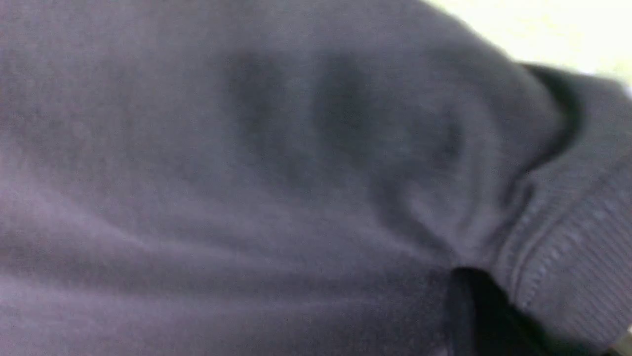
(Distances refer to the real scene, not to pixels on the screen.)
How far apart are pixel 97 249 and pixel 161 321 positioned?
3.1 cm

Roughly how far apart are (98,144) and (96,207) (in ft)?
0.07

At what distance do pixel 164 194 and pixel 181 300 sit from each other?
0.04 meters

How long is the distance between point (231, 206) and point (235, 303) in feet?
0.11

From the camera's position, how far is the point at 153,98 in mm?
140

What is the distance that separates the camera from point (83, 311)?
14.9cm

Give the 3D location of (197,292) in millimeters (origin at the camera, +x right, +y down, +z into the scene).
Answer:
(-42, 35, 147)

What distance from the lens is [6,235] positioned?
143 millimetres

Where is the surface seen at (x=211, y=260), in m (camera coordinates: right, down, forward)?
(-0.036, 0.024, 0.144)

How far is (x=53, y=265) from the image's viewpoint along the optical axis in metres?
0.14

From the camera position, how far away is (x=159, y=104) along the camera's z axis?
0.459 feet

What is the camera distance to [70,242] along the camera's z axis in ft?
0.47

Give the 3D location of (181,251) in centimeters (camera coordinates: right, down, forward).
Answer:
(-4.6, 2.1, 14.4)

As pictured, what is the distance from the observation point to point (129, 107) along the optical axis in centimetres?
14.0

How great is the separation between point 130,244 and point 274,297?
49 millimetres

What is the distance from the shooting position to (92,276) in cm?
14.6

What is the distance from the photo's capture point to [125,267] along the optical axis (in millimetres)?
146
